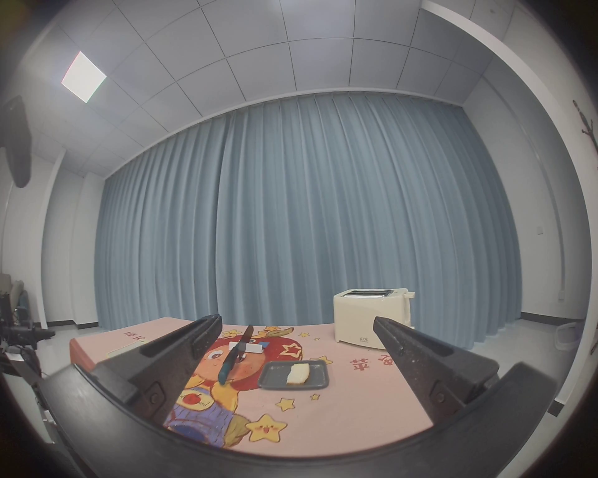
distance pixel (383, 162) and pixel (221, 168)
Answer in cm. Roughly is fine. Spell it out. One hundred fifty-one centimetres
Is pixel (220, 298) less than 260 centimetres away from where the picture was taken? Yes
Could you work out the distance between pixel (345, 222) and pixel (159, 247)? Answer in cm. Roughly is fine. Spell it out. One hundred eighty-seven centimetres
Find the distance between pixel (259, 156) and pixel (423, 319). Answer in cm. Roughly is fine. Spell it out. One hundred ninety-eight centimetres
